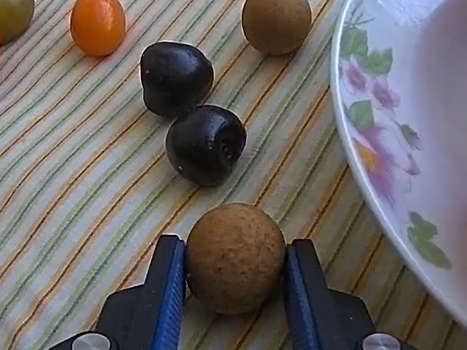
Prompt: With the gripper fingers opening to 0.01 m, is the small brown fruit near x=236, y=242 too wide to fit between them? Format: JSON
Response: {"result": true}

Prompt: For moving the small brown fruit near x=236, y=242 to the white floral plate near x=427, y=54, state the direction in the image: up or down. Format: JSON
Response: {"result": "up"}

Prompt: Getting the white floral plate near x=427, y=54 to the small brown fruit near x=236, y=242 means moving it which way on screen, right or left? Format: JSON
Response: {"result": "left"}

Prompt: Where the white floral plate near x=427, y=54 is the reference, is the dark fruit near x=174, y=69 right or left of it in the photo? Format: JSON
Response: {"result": "left"}

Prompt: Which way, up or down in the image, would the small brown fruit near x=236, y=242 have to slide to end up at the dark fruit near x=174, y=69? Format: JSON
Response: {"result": "up"}

